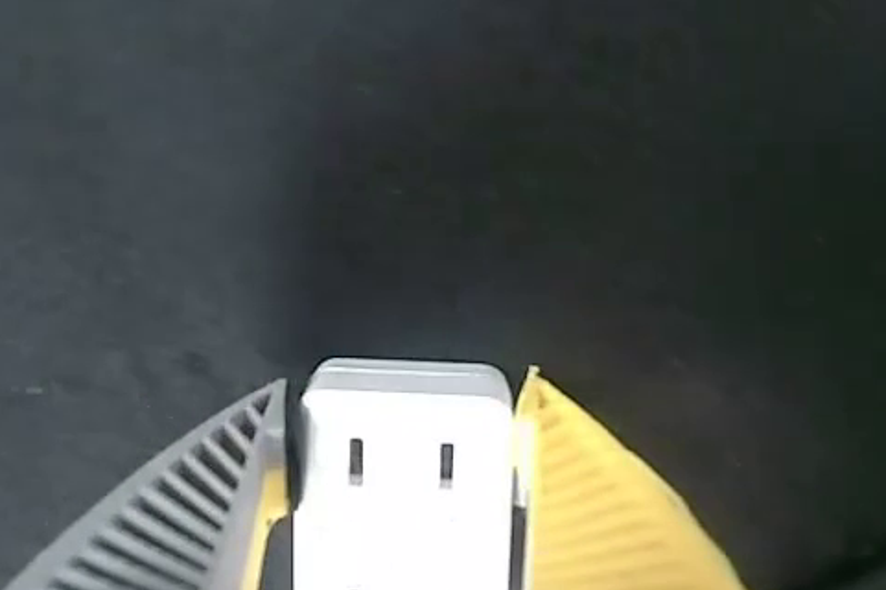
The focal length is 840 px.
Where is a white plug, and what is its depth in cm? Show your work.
Pixel: (402, 519)
Edge pixels: (294, 543), (510, 550)
Apparent size = √((510 - 294)² + (550 - 543)²) = 216 px
Real size ≈ 3.0 cm
Depth = focal length × real size / apparent size = 840 × 3.0 / 216 = 11.7 cm
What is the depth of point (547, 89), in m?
0.104
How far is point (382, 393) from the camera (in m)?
0.109
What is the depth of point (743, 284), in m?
0.111
